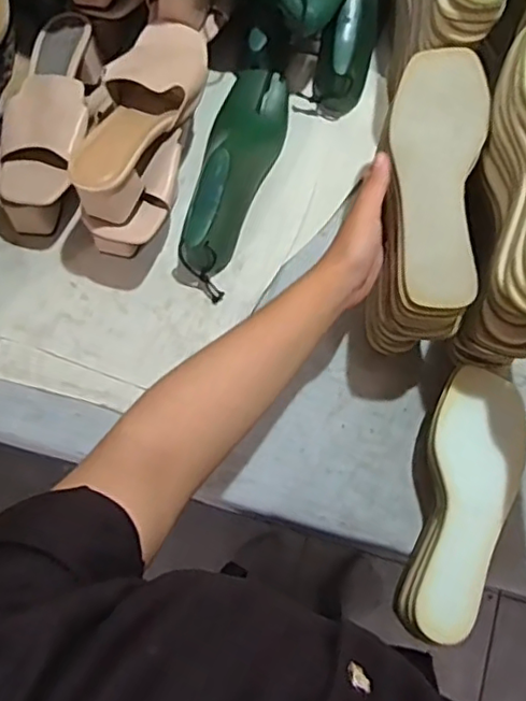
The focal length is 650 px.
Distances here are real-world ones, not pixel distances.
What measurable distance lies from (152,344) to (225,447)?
0.25 metres

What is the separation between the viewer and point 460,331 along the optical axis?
571 millimetres

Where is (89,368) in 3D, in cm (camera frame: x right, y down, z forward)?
(-18.2, 1.8, 68.6)

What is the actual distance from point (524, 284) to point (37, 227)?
20.45 inches

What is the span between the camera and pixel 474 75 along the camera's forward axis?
0.56 m

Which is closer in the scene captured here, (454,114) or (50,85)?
(454,114)

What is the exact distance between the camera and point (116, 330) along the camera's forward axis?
0.69 meters

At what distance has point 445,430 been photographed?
1.915 feet

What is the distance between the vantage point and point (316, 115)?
29.73 inches

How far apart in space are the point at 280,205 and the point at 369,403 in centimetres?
24.4

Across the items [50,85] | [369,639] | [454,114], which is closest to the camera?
[369,639]

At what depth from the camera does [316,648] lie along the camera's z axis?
31.9cm

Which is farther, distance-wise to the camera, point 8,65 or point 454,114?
point 8,65

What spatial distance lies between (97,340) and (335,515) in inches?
12.06

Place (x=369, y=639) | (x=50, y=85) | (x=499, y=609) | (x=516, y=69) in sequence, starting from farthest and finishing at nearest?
(x=499, y=609) → (x=50, y=85) → (x=516, y=69) → (x=369, y=639)

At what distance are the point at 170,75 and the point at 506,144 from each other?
315 millimetres

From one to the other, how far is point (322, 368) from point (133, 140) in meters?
0.29

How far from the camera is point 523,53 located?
1.636 feet

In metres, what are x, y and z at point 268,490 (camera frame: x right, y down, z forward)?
(0.006, 0.138, 0.646)

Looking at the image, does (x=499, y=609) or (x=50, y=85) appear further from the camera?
(x=499, y=609)

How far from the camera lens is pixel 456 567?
0.55m

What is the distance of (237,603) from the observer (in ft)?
1.10

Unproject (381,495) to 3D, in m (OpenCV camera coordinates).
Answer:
(0.118, 0.143, 0.646)
